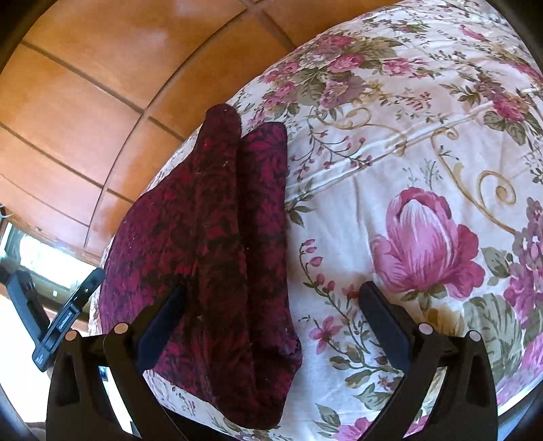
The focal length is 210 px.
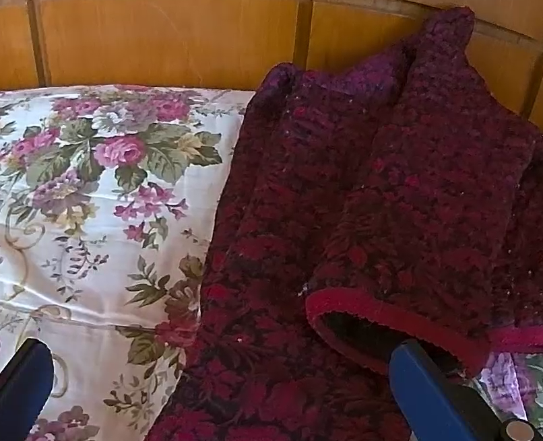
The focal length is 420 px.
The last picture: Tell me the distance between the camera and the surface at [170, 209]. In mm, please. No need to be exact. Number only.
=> 327
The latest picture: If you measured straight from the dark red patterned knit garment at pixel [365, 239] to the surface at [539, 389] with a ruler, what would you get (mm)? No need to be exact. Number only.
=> 164
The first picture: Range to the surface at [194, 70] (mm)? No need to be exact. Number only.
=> 370
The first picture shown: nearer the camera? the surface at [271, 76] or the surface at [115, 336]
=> surface at [115, 336]
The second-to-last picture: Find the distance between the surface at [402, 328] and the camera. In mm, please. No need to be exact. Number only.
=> 65
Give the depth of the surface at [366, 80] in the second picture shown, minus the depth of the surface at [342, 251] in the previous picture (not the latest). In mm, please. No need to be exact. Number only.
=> 306
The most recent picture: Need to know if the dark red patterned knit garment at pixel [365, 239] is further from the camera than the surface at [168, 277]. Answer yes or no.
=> no
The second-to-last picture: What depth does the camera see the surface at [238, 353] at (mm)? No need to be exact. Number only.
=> 88
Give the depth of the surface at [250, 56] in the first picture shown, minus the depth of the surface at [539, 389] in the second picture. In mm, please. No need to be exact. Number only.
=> 151
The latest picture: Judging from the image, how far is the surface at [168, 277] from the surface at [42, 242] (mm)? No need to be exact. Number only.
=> 105
